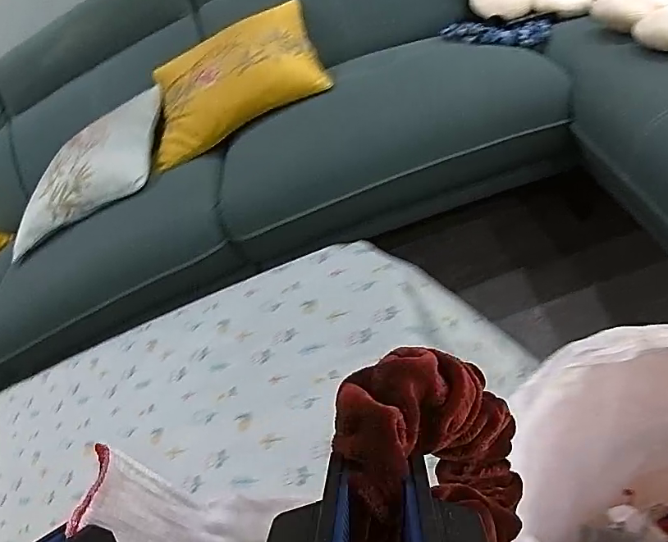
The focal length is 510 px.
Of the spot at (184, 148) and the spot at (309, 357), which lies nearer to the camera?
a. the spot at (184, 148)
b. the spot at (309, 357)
b
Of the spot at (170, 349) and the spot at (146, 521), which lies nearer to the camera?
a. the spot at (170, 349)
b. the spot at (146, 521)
b
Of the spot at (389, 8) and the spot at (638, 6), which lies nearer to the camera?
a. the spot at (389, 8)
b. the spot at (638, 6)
b
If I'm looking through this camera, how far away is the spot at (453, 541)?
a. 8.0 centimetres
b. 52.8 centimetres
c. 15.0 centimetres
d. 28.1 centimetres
a
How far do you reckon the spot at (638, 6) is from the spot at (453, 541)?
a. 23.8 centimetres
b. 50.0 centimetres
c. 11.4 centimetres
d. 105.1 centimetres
d
